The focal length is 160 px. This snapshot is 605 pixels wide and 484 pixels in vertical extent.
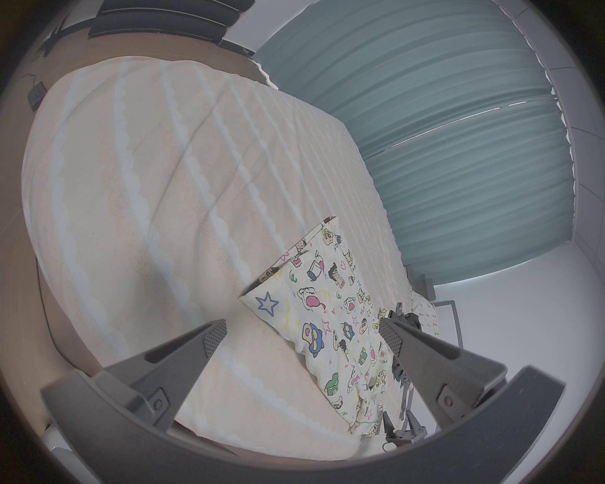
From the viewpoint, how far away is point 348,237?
46.1 centimetres

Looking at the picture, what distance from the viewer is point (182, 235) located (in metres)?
0.140

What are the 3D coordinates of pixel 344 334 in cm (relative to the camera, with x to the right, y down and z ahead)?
(9.2, 19.4, 30.9)

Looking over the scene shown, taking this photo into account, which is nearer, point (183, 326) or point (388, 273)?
point (183, 326)

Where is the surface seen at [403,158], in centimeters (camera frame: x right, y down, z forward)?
(85.8, -70.2, 113.3)

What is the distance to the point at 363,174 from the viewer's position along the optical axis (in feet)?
3.065

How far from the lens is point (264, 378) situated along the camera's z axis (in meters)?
0.156

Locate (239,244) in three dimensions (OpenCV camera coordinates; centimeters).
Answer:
(-7.5, 0.3, 19.2)

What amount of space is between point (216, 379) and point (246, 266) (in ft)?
0.423

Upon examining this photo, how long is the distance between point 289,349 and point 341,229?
322 millimetres

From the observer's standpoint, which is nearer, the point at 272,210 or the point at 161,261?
the point at 161,261

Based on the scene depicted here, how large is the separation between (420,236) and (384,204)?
1.658ft

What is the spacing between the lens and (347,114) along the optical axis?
1148 mm

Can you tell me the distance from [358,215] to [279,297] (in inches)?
19.69

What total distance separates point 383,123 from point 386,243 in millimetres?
1011

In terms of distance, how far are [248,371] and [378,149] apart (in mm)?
1569

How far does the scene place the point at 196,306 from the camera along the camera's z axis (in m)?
0.133

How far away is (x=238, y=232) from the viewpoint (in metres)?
0.195

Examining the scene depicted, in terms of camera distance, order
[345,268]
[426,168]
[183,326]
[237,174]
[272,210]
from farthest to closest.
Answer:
1. [426,168]
2. [345,268]
3. [272,210]
4. [237,174]
5. [183,326]

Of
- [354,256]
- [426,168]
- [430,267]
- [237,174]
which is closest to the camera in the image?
[237,174]

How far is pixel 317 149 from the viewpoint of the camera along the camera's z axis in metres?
0.473

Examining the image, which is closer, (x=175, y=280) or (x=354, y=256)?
(x=175, y=280)

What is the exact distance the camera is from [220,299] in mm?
155
